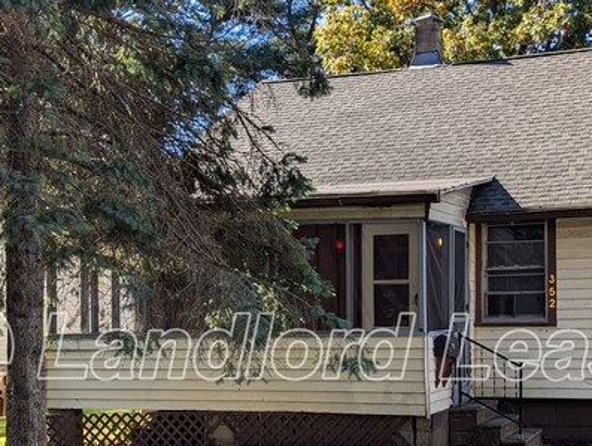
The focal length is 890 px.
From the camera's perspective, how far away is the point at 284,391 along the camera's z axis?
11.6m

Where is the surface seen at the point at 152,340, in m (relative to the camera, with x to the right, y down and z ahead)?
(-1.91, 1.60, 12.04)

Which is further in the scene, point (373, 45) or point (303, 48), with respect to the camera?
point (373, 45)

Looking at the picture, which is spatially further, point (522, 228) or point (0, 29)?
point (522, 228)

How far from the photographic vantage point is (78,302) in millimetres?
13702

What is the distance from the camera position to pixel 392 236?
494 inches

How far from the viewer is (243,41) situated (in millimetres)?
8825

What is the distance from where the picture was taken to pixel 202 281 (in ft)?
24.6

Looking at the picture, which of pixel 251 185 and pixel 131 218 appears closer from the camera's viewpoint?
pixel 131 218

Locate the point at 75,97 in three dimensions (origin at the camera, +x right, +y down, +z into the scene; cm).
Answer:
(-186, -103, 801)

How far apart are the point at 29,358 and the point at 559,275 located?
810 cm

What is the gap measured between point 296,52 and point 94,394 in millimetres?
6158

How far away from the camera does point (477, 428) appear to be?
465 inches

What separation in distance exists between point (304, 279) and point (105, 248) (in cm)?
183

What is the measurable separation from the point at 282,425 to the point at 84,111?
5.46m

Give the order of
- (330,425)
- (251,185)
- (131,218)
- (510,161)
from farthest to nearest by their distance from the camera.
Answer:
1. (510,161)
2. (330,425)
3. (251,185)
4. (131,218)

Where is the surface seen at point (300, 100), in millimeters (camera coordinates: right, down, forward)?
(125, -2333, 17888)

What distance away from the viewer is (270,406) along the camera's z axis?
11.6 metres

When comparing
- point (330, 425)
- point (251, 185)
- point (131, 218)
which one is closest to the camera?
point (131, 218)

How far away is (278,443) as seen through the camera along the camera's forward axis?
1178cm

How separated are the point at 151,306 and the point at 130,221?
12.4ft

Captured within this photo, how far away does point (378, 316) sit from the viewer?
41.0 feet

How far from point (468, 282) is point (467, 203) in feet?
3.90
